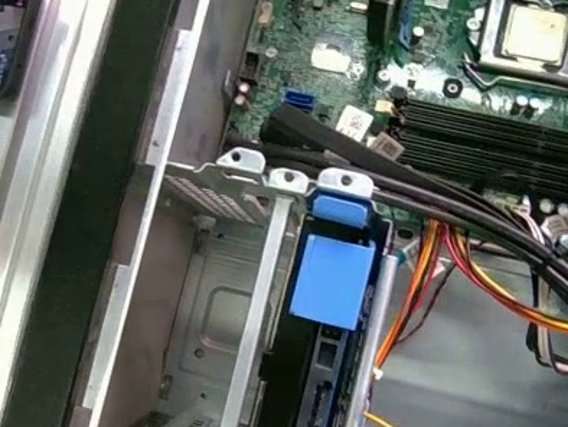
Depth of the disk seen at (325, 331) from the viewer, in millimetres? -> 182
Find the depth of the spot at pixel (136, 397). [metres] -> 0.270
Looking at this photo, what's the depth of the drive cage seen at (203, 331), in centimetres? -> 33.3
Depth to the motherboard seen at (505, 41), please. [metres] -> 0.328
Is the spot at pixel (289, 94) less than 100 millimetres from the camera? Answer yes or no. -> No
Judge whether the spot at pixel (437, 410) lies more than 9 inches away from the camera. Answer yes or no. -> Yes
